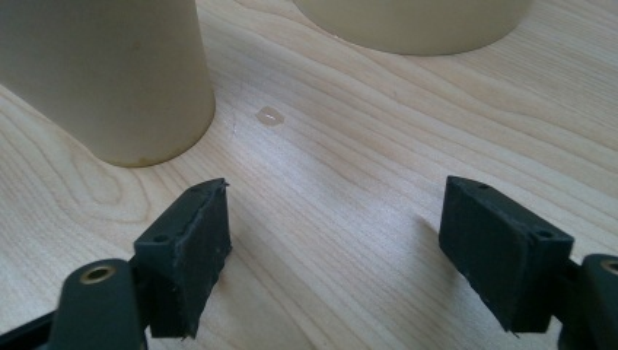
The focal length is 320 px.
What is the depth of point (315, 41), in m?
0.15
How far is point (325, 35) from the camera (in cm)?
15.6
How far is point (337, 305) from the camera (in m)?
0.09
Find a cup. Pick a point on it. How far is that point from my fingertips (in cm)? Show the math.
Where the fingertips would meet: at (333, 193), depth: about 11.2 cm
Cup: at (408, 26), depth: about 13.8 cm
Forward = object depth - fingertip depth = 13.8 - 11.2 = 2.6 cm
Right of the fingertips: about 3.5 cm
Down from the fingertips: about -7.1 cm
Distance = sqrt(forward^2 + right^2 + down^2) = sqrt(2.6^2 + 3.5^2 + (-7.1)^2) = 8.3 cm
